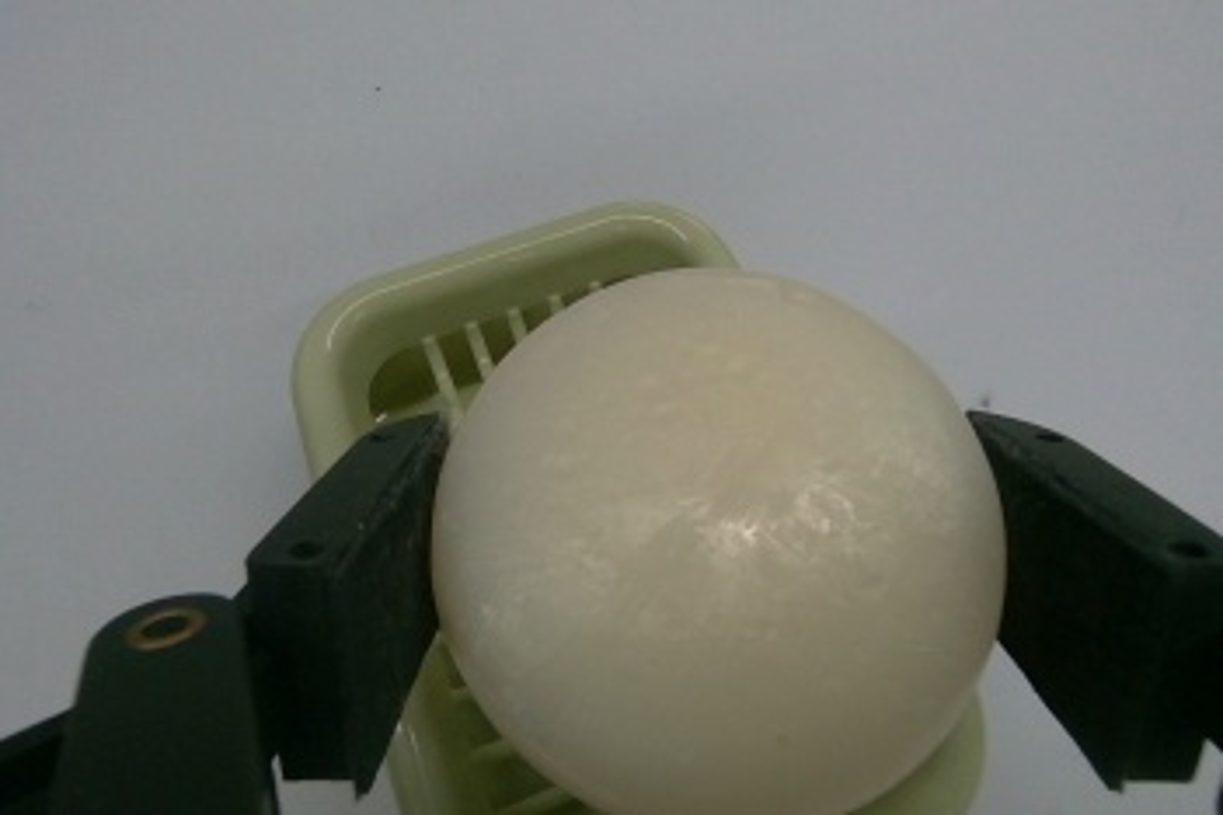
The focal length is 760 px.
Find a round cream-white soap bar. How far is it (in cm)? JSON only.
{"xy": [719, 520], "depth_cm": 7.2}
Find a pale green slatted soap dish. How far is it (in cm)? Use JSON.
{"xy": [405, 343], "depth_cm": 14.6}
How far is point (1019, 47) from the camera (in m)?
0.22
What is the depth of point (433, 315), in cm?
14.4
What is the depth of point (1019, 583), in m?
0.09
